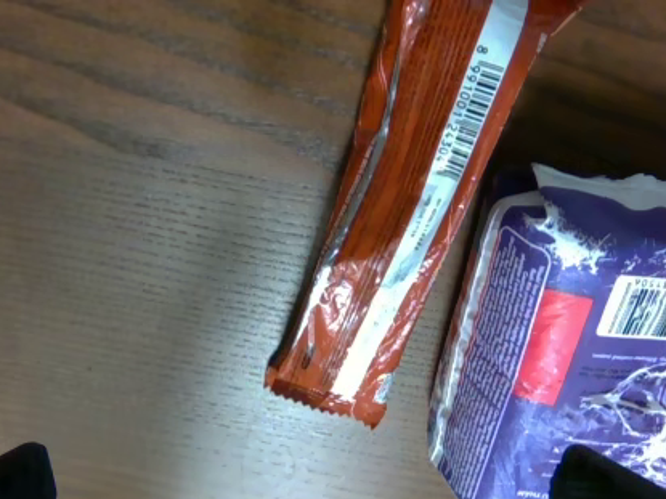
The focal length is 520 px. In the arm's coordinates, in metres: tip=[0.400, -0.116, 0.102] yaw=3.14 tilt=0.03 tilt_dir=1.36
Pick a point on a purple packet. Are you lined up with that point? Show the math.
Purple packet: pixel (626, 352)
Where the gripper would land: (301, 236)
Error right in the picture ≈ 0.092 m
Error up in the picture ≈ -0.009 m
Picture right, in the arm's axes = (cos(yaw), sin(yaw)) = (cos(3.14), sin(3.14)) = (-1.000, 0.002)
Picture up, in the arm's axes = (-sin(yaw), cos(yaw)) = (-0.002, -1.000)
Move = error right × picture right + error up × picture up = 0.092 × (-1.000, 0.002) + (-0.009) × (-0.002, -1.000) = (-0.092, 0.009) m
New position = tip + move = (0.400, -0.116) + (-0.092, 0.009) = (0.308, -0.107) m
Length of the move = √((-0.092)² + 0.009²) = 0.092 m
Lined up (within 0.02 m)? 0.092 ≥ 0.02, so no
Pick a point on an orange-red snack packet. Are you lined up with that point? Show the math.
Orange-red snack packet: pixel (459, 47)
Where the gripper would land: (301, 236)
Error right in the picture ≈ 0.041 m
Error up in the picture ≈ 0.068 m
Picture right, in the arm's axes = (cos(yaw), sin(yaw)) = (cos(3.14), sin(3.14)) = (-1.000, 0.002)
Picture up, in the arm's axes = (-sin(yaw), cos(yaw)) = (-0.002, -1.000)
Move = error right × picture right + error up × picture up = 0.041 × (-1.000, 0.002) + 0.068 × (-0.002, -1.000) = (-0.041, -0.068) m
New position = tip + move = (0.400, -0.116) + (-0.041, -0.068) = (0.359, -0.184) m
Length of the move = √((-0.041)² + (-0.068)²) = 0.079 m
Lined up (within 0.02 m)? 0.079 ≥ 0.02, so no
